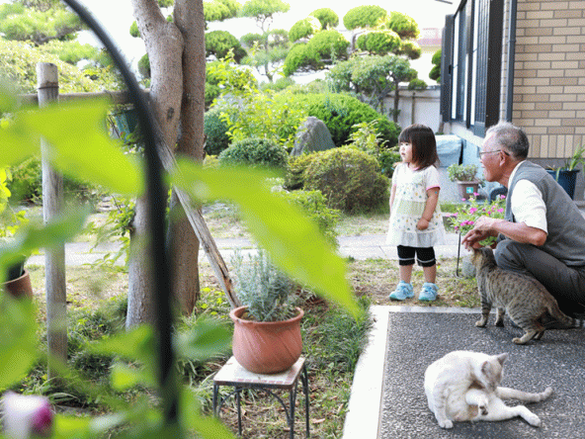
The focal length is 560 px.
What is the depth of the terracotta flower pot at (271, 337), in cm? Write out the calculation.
Opposite edges: (232, 340), (302, 340)
Actual size: about 29.7 cm
Size in pixels = 302 - 232 = 70 px
Depth = focal length * actual size / size in pixels = 560 * 29.7 / 70 = 237.6 cm
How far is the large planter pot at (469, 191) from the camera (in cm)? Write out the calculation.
Opposite edges: (456, 182), (479, 182)
Actual size: about 31.7 cm
Size in pixels = 479 - 456 = 23 px
Depth = focal length * actual size / size in pixels = 560 * 31.7 / 23 = 771.8 cm
